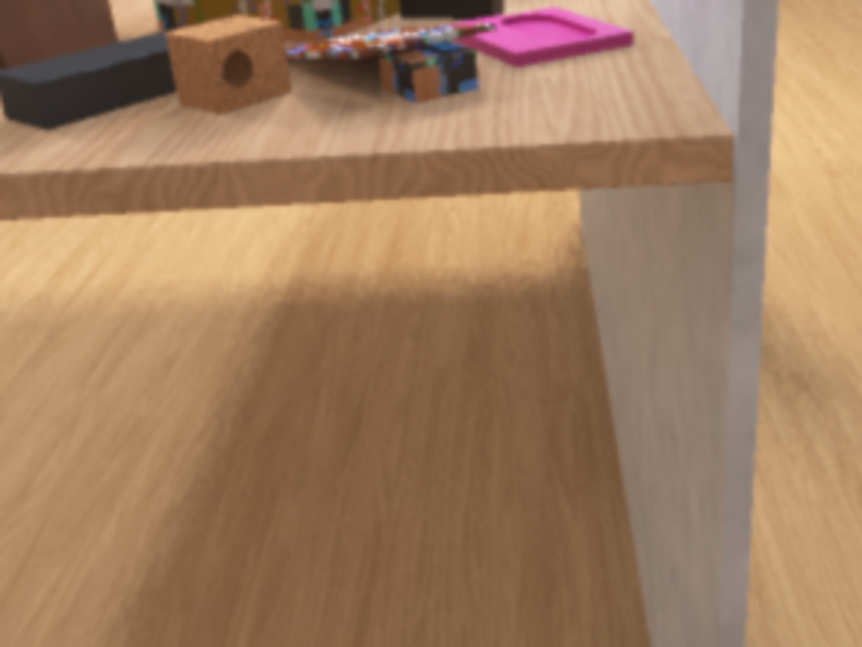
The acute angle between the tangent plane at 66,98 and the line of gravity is 0°.
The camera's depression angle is 29°.
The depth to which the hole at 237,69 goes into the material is 1 inch.
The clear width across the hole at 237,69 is 1 inch.
